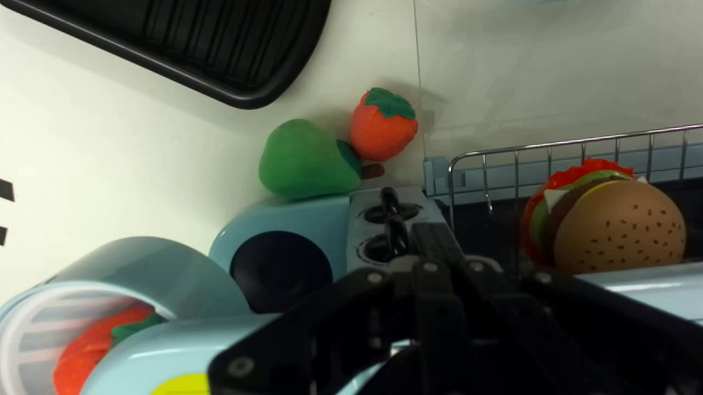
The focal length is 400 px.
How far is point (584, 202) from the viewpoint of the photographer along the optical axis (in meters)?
0.21

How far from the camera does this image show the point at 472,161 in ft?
1.15

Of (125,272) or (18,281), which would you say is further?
(18,281)

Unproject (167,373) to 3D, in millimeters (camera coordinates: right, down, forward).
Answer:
(-77, 73, 167)

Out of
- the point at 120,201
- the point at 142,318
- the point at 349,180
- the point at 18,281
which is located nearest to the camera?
the point at 142,318

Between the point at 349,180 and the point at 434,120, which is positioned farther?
the point at 434,120

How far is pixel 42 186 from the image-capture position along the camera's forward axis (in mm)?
372

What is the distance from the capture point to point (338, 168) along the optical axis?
30.8 cm

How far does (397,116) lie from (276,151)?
0.09 m

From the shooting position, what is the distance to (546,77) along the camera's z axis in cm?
32.6

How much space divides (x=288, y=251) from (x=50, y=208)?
0.769 ft

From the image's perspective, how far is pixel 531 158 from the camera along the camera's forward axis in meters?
0.35

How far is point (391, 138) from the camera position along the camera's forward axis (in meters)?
0.30

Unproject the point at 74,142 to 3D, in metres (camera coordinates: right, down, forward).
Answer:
(-0.247, -0.049, 0.358)

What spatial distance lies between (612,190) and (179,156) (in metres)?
0.33

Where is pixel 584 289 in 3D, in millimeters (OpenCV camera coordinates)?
(66, 26, 114)

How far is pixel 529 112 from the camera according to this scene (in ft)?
1.10

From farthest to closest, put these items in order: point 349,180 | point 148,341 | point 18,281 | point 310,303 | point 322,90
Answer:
point 18,281 > point 322,90 > point 349,180 > point 148,341 > point 310,303

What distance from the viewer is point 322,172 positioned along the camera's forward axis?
30.2 cm

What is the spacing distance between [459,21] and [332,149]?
0.14 metres

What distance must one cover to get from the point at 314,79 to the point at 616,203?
0.23 m

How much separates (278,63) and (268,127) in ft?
0.20

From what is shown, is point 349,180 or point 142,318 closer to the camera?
point 142,318
